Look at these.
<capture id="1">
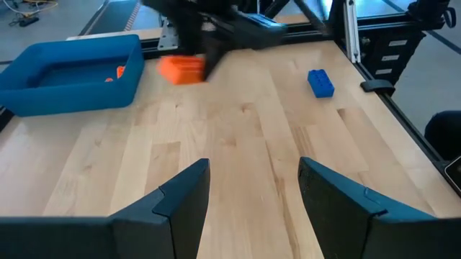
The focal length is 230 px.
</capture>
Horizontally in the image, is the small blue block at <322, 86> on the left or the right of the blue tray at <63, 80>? right
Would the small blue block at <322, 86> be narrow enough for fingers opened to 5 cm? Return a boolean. True
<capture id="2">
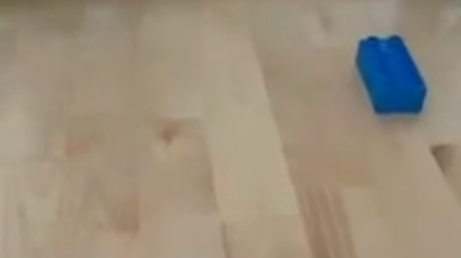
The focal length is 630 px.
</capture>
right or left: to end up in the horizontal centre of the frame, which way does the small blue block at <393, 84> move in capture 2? left
